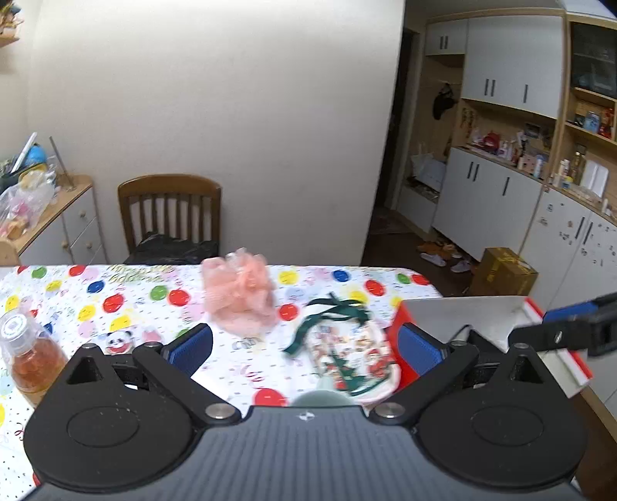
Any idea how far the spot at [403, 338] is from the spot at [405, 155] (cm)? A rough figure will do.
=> Best guess: 311 cm.
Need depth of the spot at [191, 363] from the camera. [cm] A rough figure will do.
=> 11 cm from the camera.
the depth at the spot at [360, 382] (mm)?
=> It's 364 mm away.
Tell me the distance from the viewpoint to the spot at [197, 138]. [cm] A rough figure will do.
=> Depth: 101 cm.
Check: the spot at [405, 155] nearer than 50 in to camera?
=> No.
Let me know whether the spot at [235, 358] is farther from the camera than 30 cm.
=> Yes.
